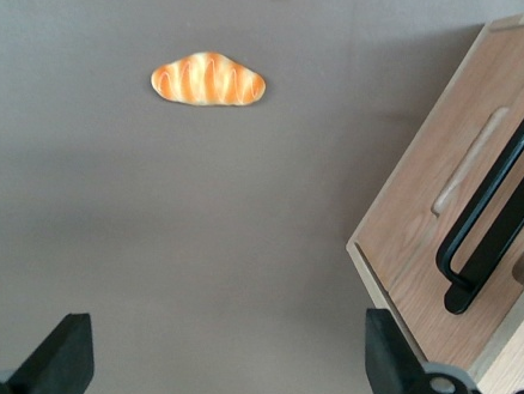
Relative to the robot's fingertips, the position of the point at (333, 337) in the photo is lower.
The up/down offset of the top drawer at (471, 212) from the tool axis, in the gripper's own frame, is 1 inch down.
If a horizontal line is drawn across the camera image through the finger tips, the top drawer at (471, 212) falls above it.
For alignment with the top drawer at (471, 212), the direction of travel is right.
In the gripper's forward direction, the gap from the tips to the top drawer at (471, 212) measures 7 inches.
